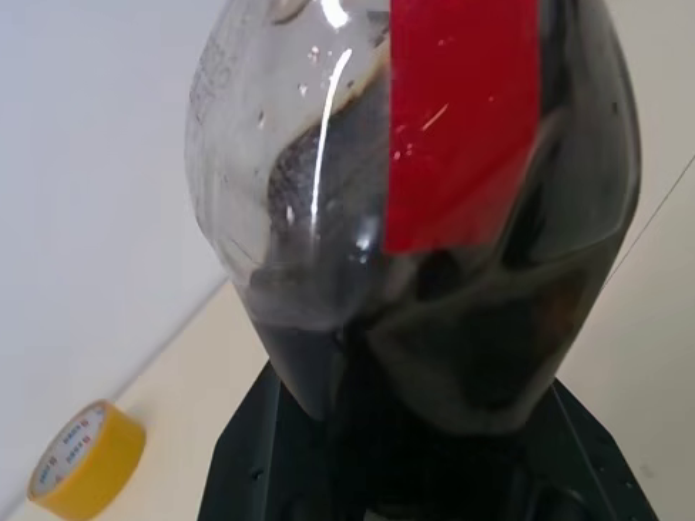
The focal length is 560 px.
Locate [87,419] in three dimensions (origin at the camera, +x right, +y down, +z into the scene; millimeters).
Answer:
(-229, 141, 492)

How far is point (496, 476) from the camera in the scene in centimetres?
6.7

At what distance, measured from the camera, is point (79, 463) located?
441 millimetres

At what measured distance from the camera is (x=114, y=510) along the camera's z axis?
42.7cm

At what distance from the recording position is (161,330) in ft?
2.03

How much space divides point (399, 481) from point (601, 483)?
0.89 inches

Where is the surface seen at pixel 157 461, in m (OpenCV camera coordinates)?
(-0.150, 0.160, 0.441)

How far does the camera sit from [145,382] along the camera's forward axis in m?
0.57

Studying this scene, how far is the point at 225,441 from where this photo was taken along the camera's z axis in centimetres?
6.8

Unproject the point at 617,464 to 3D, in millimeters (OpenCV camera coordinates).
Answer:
(31, 24, 65)

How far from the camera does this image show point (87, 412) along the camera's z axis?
502 mm

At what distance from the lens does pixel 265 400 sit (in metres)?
0.07

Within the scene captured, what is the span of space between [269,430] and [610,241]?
4.6 centimetres

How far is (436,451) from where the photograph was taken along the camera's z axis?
0.209 ft
